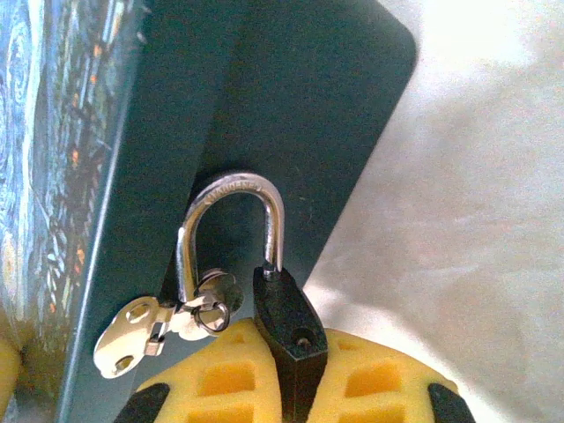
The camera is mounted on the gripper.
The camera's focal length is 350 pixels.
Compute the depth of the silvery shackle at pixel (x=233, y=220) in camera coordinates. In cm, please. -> About 8.8cm.
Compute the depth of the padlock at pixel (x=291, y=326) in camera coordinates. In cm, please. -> About 7.9cm.
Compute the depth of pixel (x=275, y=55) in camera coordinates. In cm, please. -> About 6.8cm.
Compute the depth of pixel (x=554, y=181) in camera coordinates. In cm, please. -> About 7.6cm.
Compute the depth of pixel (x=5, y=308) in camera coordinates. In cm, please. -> About 11.6cm.
